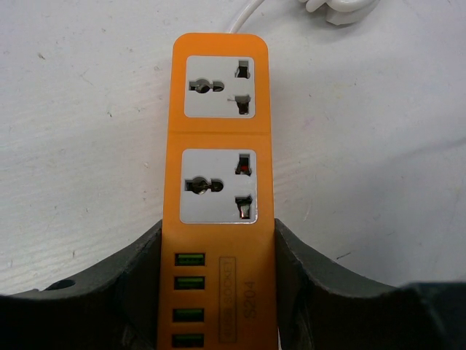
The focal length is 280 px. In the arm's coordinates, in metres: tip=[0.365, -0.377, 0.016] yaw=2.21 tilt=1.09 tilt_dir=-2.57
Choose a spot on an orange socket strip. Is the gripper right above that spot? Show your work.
Orange socket strip: pixel (220, 182)
Going straight down, the gripper lands at: (222, 224)
Offset right in the picture ≈ -0.002 m
Offset up in the picture ≈ 0.017 m
Picture right, in the arm's axes = (cos(yaw), sin(yaw)) = (cos(2.21), sin(2.21)) = (-0.597, 0.803)
Picture up, in the arm's axes = (-sin(yaw), cos(yaw)) = (-0.803, -0.597)
Move = offset right × picture right + offset up × picture up = -0.002 × (-0.597, 0.803) + 0.017 × (-0.803, -0.597) = (-0.012, -0.012) m
Goal = tip + move = (0.365, -0.377) + (-0.012, -0.012) = (0.353, -0.389) m
Length of the move = √((-0.012)² + (-0.012)²) = 0.017 m
Lined up (within 0.02 m)? 0.017 < 0.02, so yes
